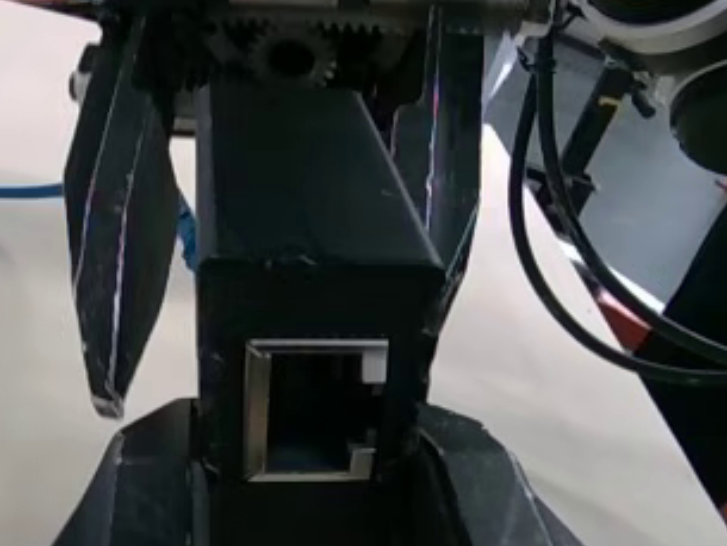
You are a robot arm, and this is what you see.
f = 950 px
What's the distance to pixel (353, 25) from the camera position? 6.1 in.
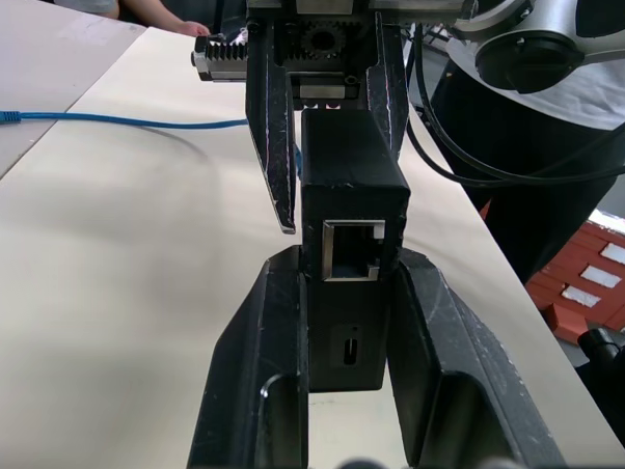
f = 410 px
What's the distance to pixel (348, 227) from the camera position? 3.2 in.
